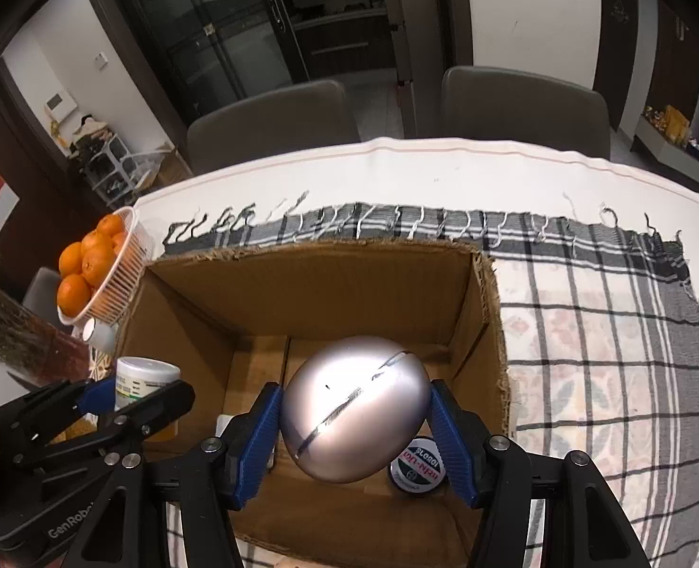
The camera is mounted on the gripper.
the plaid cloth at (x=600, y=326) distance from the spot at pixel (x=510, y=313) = 0.11 meters
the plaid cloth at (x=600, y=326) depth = 0.22 meters
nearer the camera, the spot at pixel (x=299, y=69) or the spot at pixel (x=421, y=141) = The spot at pixel (x=421, y=141)
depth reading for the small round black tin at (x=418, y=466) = 0.18 meters
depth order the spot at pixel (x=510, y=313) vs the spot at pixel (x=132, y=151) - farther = The spot at pixel (x=132, y=151)
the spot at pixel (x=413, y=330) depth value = 0.23 meters
